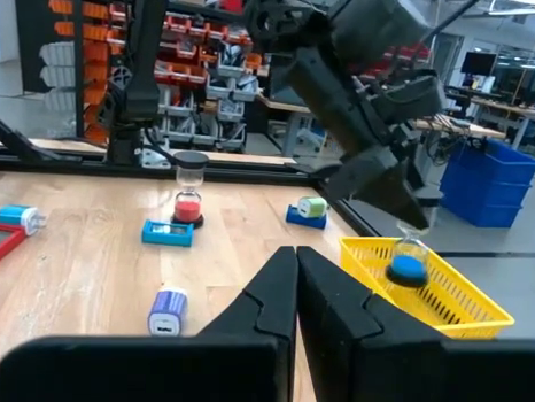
1. Would the red digital timer be left of centre in a horizontally flipped copy of this image? Answer in JSON.
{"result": "no"}
2. Does the red digital timer come before or after the image centre in a right-to-left scan? Answer in JSON.
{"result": "after"}
